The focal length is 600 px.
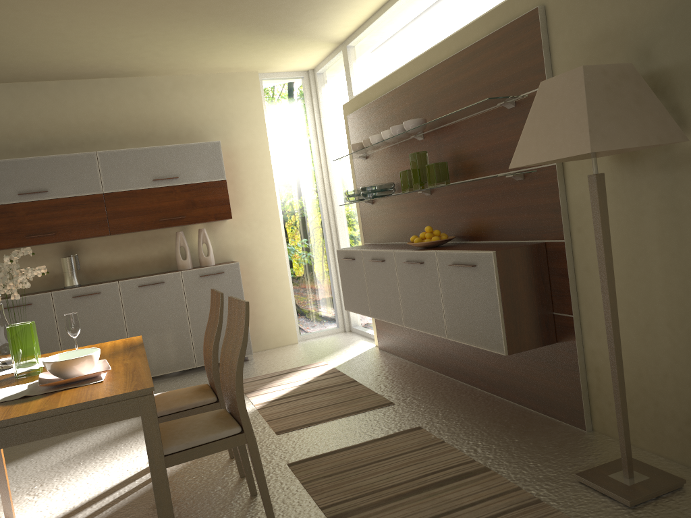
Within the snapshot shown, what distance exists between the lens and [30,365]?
2820 millimetres

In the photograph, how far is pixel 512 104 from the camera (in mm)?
3343

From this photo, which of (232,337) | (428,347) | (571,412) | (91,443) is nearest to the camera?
(232,337)

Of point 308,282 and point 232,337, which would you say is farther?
point 308,282

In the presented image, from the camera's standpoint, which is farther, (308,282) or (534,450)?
(308,282)

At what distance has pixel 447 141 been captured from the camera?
13.3ft

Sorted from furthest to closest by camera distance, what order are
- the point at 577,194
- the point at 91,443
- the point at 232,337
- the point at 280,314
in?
the point at 280,314 > the point at 91,443 > the point at 577,194 > the point at 232,337

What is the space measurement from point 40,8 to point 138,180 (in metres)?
1.92

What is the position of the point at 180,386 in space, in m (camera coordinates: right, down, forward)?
(-1.51, 1.16, 5.47)

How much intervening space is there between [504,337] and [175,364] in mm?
3695

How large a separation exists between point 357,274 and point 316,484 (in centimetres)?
228

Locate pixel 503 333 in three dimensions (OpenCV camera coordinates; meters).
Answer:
(0.85, 0.40, 3.21)

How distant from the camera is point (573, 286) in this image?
10.4ft

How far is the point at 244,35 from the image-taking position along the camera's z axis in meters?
5.18

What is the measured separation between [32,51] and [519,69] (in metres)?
3.88

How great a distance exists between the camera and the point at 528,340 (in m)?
3.27

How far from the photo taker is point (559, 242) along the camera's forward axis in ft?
10.5

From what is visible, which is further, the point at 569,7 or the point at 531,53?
the point at 531,53

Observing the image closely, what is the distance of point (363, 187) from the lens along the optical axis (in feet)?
15.7

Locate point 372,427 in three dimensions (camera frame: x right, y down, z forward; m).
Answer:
(0.17, 1.05, 3.75)

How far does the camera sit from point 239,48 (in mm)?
5551

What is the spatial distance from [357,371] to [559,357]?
2136 millimetres

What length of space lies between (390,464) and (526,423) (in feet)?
2.85
